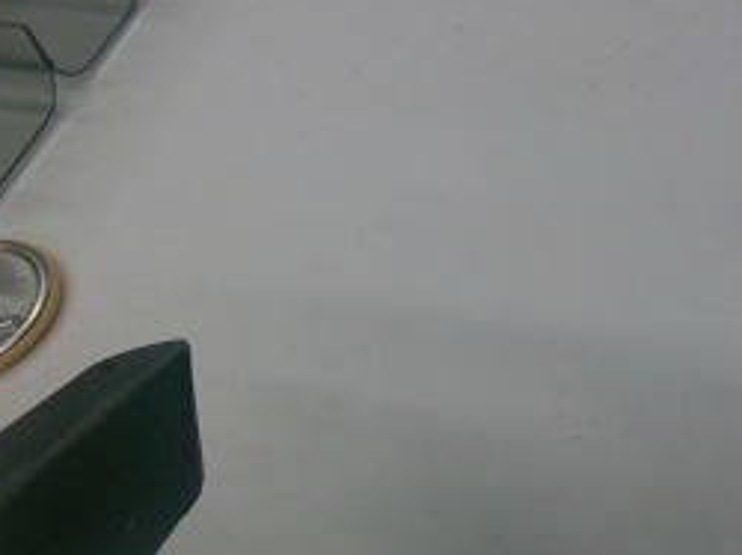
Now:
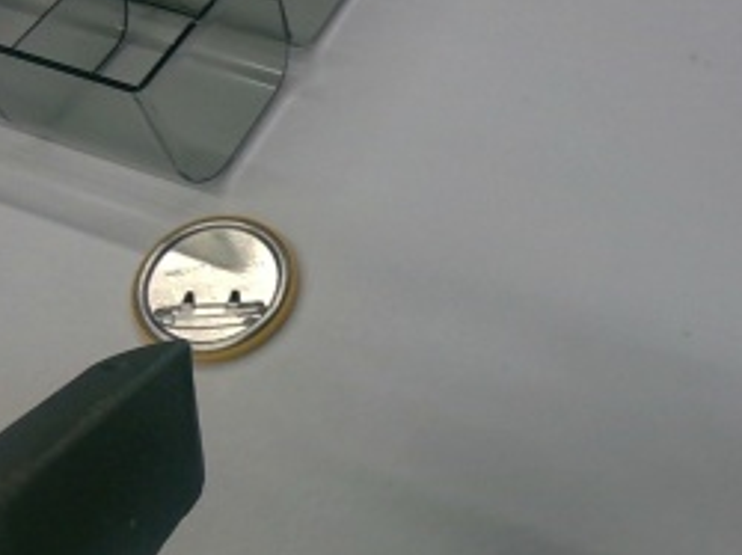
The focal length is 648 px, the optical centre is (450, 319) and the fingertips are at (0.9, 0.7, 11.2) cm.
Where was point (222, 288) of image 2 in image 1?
out of view
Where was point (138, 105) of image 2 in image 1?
out of view
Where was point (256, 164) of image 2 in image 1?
[29, 191]
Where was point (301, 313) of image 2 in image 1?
[64, 322]
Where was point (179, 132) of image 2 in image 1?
out of view
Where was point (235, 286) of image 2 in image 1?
out of view
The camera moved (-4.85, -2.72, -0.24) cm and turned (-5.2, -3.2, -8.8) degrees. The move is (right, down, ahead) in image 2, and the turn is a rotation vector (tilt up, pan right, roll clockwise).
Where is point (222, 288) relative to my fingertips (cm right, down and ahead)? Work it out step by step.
In image 1: out of view, so can't triangulate
Estimated depth ≈ 17.3 cm
Right of the camera = (x − centre x) × depth ÷ focal length = (222 − 450) × 17.3 ÷ 648 = -6.1 cm
Down from the camera = (y − centre y) × depth ÷ focal length = (288 − 319) × 17.3 ÷ 648 = -0.8 cm
From the fingertips = (right, down, depth) − fingertips = (-6.1, -0.8, 17.3) − (0.9, 0.7, 11.2) = (-7.0, -1.5, 6.1) cm
Between the fingers? no
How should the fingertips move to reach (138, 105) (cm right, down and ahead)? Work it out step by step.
In image 1: out of view, so can't triangulate
Estimated depth ≈ 15.2 cm
Right of the camera = (x − centre x) × depth ÷ focal length = (138 − 450) × 15.2 ÷ 648 = -7.3 cm
Down from the camera = (y − centre y) × depth ÷ focal length = (105 − 319) × 15.2 ÷ 648 = -5.0 cm
From the fingertips = (right, down, depth) − fingertips = (-7.3, -5.0, 15.2) − (0.9, 0.7, 11.2) = (-8.2, -5.7, 4.0) cm
Between the fingers? no
